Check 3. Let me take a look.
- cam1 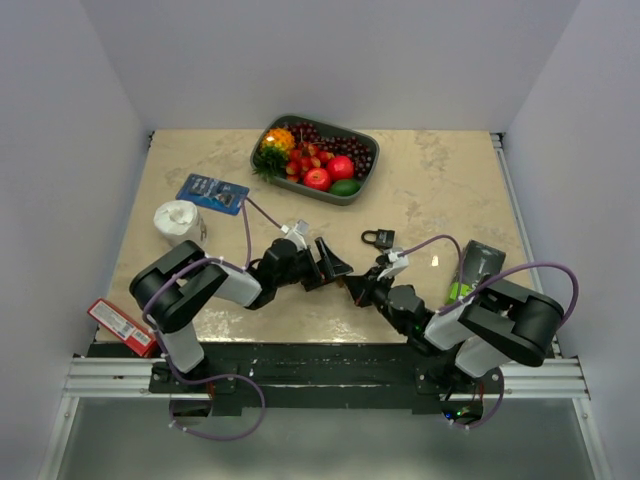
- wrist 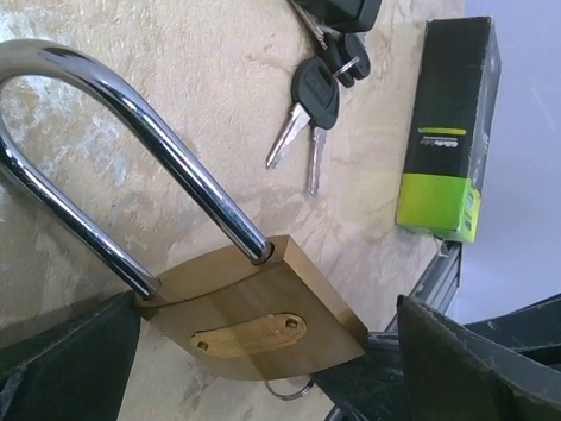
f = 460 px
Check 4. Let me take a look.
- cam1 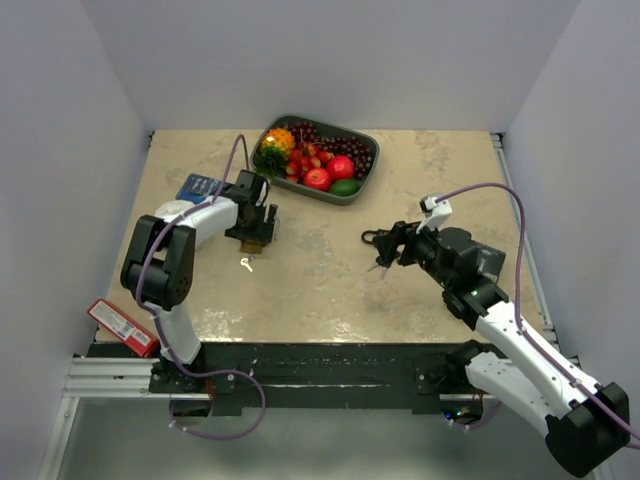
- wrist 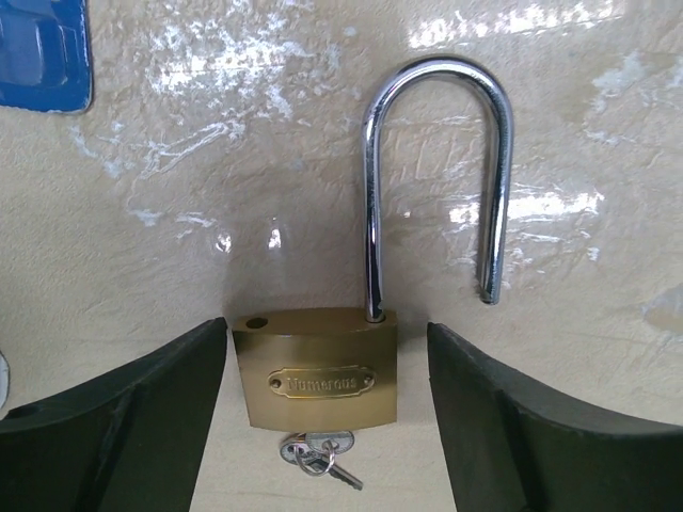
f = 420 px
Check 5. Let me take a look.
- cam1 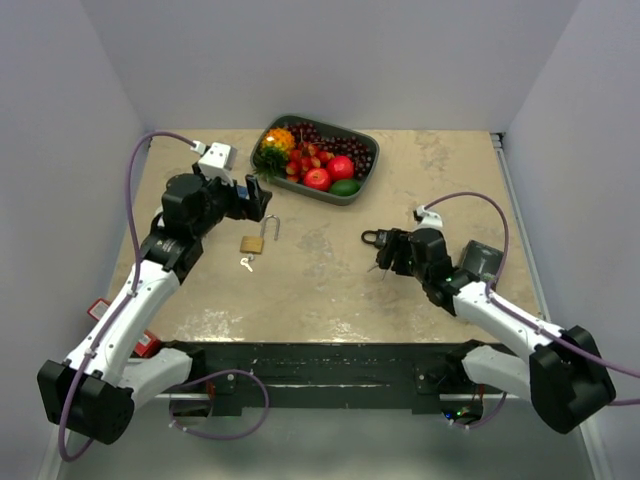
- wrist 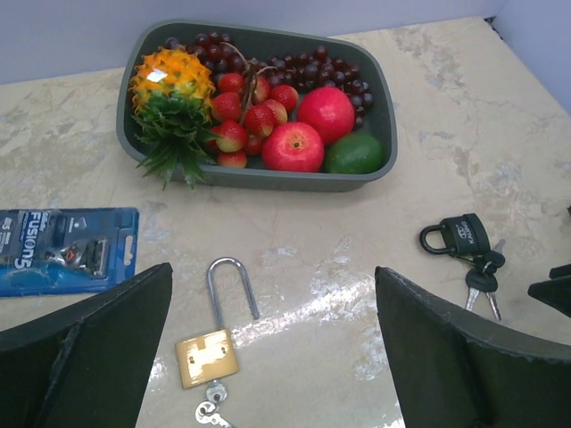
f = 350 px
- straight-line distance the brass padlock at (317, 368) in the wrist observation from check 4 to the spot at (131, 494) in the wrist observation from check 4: 7.1 centimetres
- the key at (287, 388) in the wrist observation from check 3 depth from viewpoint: 25.7 centimetres
